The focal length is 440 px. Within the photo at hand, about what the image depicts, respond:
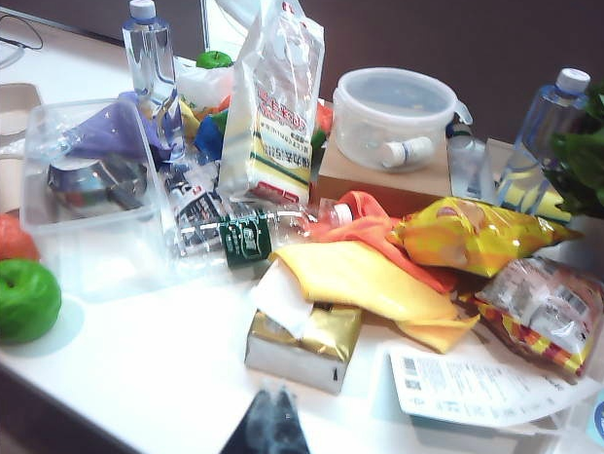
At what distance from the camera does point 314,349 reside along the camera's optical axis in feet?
1.346

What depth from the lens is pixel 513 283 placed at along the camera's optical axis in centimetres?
47.1

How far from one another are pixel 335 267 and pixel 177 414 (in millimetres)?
209

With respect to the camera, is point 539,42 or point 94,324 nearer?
point 94,324

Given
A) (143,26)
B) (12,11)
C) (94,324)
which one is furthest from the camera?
(12,11)

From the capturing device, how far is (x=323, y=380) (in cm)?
43.0

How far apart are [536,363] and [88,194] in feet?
1.805

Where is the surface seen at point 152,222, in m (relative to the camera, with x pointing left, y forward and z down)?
(0.164, 0.490, -0.005)

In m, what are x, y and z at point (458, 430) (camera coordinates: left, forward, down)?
(-0.148, 0.416, 0.191)

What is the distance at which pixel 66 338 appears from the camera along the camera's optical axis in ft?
1.536

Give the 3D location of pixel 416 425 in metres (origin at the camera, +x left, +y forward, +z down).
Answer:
(-0.108, 0.418, 0.187)

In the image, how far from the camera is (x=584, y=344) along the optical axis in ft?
1.355

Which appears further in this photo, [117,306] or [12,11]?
[12,11]

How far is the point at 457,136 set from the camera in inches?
27.79

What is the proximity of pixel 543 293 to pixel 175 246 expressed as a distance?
0.416m

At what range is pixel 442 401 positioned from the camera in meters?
0.397

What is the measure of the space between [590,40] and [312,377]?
60.5 cm

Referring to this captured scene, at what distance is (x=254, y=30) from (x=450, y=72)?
0.349m

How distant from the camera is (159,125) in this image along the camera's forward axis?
67.1 centimetres

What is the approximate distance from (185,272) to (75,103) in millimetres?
320

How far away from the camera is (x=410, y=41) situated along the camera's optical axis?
74.3 centimetres

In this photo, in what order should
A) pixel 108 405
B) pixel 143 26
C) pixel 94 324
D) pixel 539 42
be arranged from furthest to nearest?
pixel 539 42 > pixel 143 26 > pixel 94 324 > pixel 108 405

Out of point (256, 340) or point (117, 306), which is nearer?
point (256, 340)
